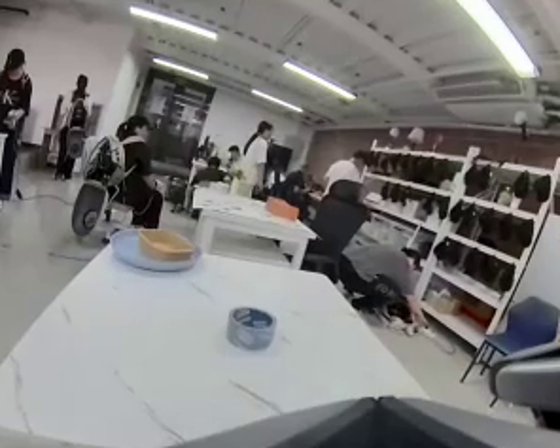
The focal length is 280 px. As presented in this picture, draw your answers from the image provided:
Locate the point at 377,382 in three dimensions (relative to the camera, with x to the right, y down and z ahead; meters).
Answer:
(0.173, 0.305, 0.469)

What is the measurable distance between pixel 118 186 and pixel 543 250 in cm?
371.6

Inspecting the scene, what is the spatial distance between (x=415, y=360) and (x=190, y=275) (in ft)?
6.37

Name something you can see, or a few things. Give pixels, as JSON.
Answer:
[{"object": "roll", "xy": [250, 327]}]

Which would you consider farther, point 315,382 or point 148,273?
point 148,273

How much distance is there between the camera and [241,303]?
68.1cm

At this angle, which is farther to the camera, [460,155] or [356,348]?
[460,155]

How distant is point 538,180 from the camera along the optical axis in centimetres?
175.4

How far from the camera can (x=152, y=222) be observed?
9.705 ft

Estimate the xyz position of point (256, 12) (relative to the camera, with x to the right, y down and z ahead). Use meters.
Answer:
(-0.444, -2.741, 3.450)

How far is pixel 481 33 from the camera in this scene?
2.00m

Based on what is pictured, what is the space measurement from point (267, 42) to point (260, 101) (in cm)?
162.7

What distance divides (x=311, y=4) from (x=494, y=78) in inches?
82.08

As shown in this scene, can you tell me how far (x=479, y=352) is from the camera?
1656 mm

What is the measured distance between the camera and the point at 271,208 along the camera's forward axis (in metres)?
1.89

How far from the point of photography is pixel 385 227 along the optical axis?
3663 millimetres

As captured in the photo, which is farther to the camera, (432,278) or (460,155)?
(460,155)

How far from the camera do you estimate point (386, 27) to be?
270.2 cm
